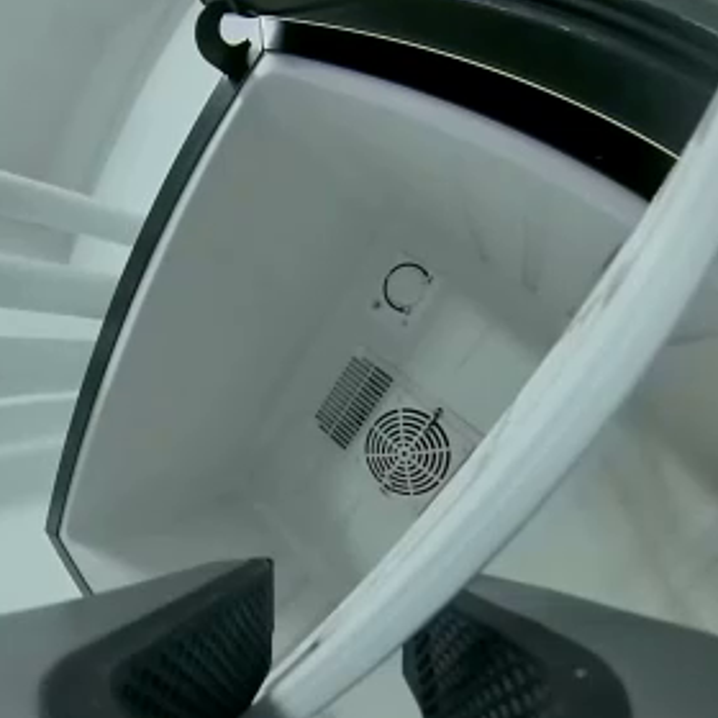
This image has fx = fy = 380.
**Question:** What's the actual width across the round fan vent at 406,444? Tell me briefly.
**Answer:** About 7.6 cm, judging by the image.

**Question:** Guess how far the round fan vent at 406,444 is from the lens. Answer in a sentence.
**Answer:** It's about 34.3 cm away.

